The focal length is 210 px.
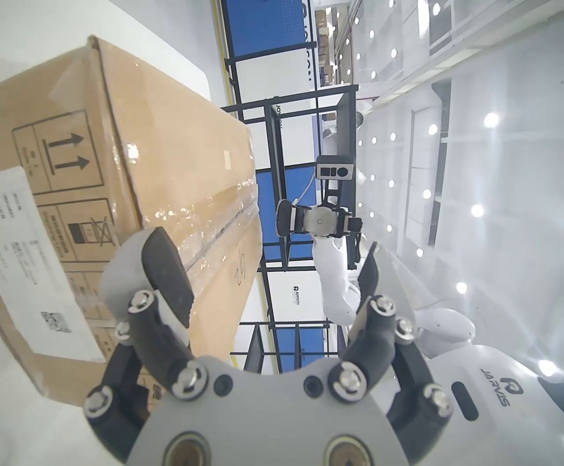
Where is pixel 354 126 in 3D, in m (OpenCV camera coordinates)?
(0.334, -0.429, 0.811)

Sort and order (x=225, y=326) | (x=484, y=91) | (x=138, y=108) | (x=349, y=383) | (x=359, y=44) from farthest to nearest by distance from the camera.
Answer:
1. (x=359, y=44)
2. (x=484, y=91)
3. (x=225, y=326)
4. (x=138, y=108)
5. (x=349, y=383)

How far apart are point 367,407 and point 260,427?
1.07 inches

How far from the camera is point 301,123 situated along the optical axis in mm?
2693

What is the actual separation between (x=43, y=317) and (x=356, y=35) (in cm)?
669.0

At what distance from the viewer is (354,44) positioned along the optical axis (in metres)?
4.57

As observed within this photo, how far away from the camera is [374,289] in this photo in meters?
0.09

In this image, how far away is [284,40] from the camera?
2.40 meters

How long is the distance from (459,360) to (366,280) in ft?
1.57

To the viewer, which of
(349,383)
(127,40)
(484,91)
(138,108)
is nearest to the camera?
(349,383)

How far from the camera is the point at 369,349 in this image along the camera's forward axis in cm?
6.3

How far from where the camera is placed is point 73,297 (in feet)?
0.39

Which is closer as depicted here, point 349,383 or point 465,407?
point 349,383

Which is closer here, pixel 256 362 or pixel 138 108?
pixel 138 108

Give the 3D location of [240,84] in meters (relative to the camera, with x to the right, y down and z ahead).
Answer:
(-0.369, -1.948, 2.633)

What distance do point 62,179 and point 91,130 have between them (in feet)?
0.10

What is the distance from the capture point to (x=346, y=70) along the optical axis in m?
4.79

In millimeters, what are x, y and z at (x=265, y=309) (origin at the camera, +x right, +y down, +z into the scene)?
(-65, 1258, 3639)

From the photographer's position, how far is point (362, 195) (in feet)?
20.20

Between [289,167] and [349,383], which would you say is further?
[289,167]

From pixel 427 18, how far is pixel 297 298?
554.8 cm

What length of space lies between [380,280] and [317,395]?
0.06 metres

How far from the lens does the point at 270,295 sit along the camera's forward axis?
3.60m
